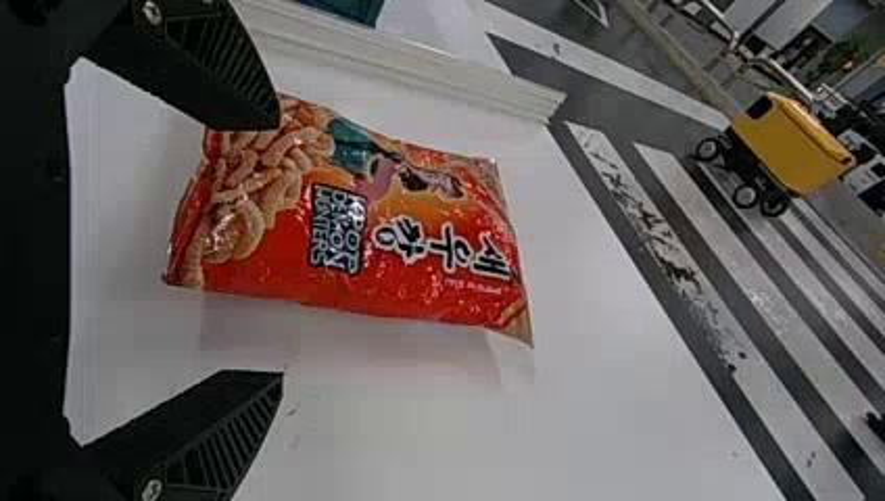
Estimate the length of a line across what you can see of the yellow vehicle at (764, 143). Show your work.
Actual span ≈ 76.5 cm
Edges: (744, 115), (802, 195)
Apparent span = √((802 - 744)² + (195 - 115)²) = 99 px
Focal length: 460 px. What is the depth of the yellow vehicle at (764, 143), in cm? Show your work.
Depth = focal length × actual span / apparent span = 460 × 76.5 / 99 = 355.5 cm
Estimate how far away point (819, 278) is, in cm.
353.5
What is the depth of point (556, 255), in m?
0.430
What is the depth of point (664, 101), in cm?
455.4
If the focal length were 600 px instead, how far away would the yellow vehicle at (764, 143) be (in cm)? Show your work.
Depth = focal length × actual span / apparent span = 600 × 76.5 / 99 = 463.6 cm
